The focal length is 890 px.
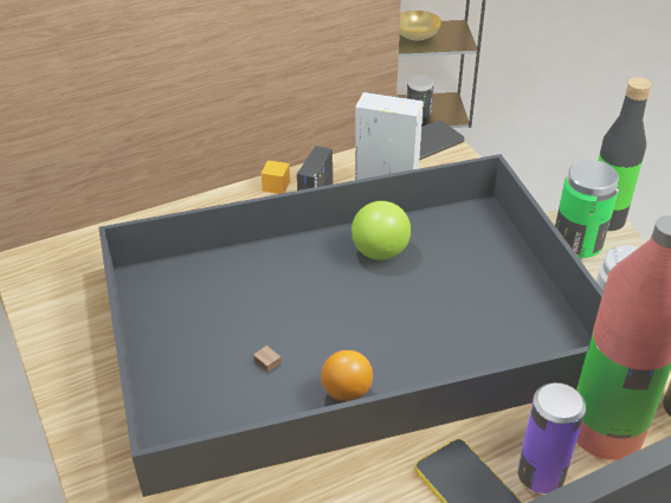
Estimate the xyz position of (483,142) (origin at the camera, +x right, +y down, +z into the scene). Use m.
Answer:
(0.466, -0.343, 2.809)

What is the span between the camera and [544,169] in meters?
2.697

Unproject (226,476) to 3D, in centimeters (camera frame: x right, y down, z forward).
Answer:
(-12.4, 25.5, 99.7)

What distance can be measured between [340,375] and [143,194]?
2.253 feet

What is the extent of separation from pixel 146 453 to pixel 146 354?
8.83 inches

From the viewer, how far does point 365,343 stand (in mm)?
1148

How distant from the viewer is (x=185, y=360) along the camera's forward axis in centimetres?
112.9

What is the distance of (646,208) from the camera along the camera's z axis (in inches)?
100.39

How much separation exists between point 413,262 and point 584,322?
0.251 metres

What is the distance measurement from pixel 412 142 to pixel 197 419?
509mm

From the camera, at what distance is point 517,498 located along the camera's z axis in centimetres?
96.4

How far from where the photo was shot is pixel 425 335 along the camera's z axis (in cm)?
115.8

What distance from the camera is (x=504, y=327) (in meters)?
1.169

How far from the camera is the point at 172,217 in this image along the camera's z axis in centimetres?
123.6

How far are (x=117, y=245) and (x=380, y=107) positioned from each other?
0.420 meters

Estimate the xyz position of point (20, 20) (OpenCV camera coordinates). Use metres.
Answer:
(-0.458, -0.335, 1.297)

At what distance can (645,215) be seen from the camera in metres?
2.526
